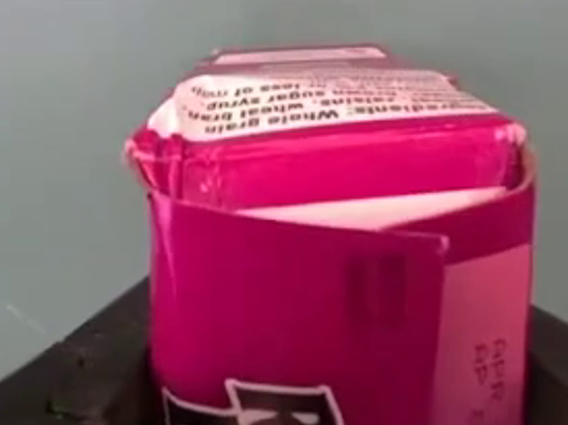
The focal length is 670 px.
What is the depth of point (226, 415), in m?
0.066
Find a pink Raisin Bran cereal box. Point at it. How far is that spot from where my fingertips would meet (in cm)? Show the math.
Where the fingertips would meet: pixel (310, 286), depth ≈ 11.0 cm
Pink Raisin Bran cereal box: pixel (336, 175), depth ≈ 6.3 cm
Ahead = object depth - fingertip depth = 6.3 - 11.0 = -4.7 cm
Right of the fingertips ≈ -0.2 cm
Down from the fingertips ≈ -1.8 cm
Total distance = √(ahead² + right² + down²) = √((-4.7)² + (-0.2)² + (-1.8)²) = 5.0 cm
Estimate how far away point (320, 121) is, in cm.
6.8
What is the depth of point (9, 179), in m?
0.225
